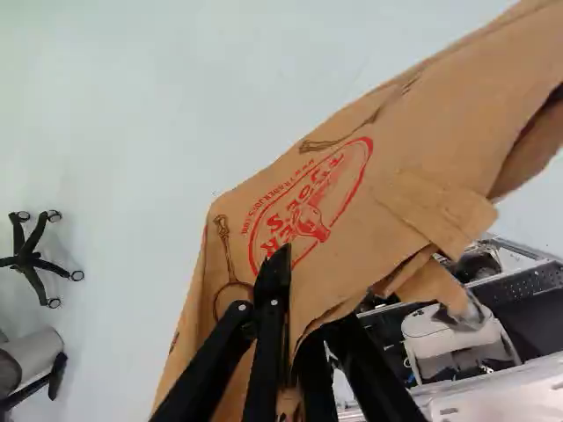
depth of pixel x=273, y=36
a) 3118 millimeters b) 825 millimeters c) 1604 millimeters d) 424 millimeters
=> b)
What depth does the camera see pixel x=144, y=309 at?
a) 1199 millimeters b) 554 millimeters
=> a)
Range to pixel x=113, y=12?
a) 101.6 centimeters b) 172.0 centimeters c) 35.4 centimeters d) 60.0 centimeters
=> a)
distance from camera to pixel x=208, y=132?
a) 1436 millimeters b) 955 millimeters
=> b)
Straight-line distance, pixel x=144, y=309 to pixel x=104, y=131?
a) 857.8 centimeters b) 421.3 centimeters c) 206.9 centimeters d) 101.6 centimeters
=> d)
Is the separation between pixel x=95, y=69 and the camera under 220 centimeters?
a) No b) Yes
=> b)
